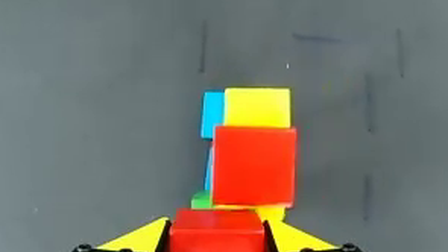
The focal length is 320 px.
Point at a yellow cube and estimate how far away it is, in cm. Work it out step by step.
Location: (251, 108)
Edge pixels: (225, 107), (289, 107)
Apparent size = 289 − 225 = 64 px
Actual size ≈ 3.3 cm
Depth = focal length × actual size / apparent size = 320 × 3.3 / 64 = 16.5 cm
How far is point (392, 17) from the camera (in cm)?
23.9
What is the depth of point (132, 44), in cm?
24.0
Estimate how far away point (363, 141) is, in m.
0.23
